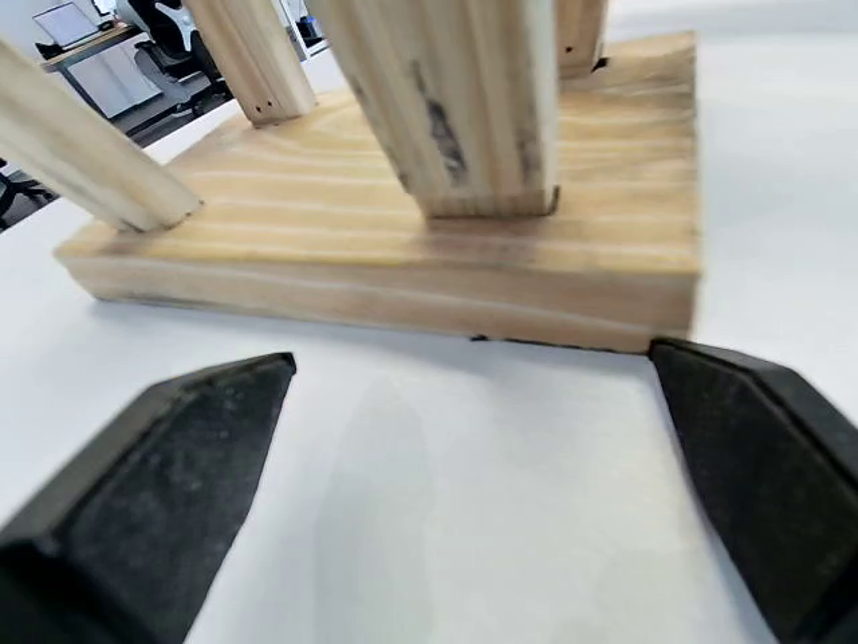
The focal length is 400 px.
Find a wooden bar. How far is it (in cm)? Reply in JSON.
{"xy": [55, 137], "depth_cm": 14.0}
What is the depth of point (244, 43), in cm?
22.2
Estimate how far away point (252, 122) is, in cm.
26.2
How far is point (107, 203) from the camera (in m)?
0.162
